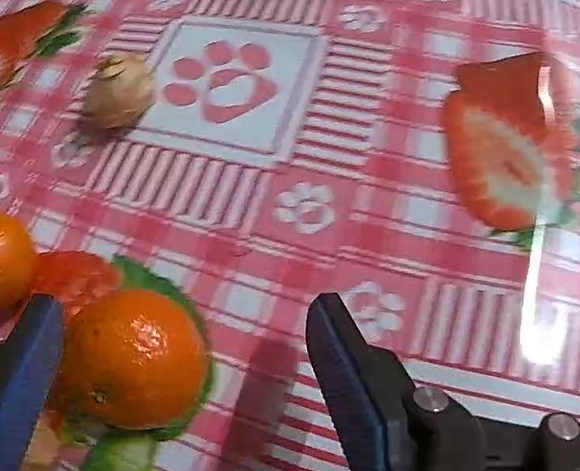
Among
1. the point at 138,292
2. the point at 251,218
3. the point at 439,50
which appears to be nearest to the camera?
the point at 138,292

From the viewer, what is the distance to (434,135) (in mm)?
167

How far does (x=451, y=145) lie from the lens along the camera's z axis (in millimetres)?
165

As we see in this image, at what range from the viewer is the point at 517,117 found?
167mm

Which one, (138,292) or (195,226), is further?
(195,226)

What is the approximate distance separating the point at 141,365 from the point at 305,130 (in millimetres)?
100

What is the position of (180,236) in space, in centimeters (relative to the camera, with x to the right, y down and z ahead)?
(-3.7, 0.1, 16.1)

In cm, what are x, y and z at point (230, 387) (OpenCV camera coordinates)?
(-1.6, 4.5, 13.9)

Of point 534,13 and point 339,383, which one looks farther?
point 534,13

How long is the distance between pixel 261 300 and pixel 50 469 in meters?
0.08

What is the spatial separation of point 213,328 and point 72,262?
0.06 metres

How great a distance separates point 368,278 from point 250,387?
0.05 metres

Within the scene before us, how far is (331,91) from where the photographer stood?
180 mm

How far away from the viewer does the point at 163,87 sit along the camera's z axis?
19.0cm

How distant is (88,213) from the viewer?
0.17 metres

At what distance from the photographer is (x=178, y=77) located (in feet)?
0.63

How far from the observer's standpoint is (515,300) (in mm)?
140
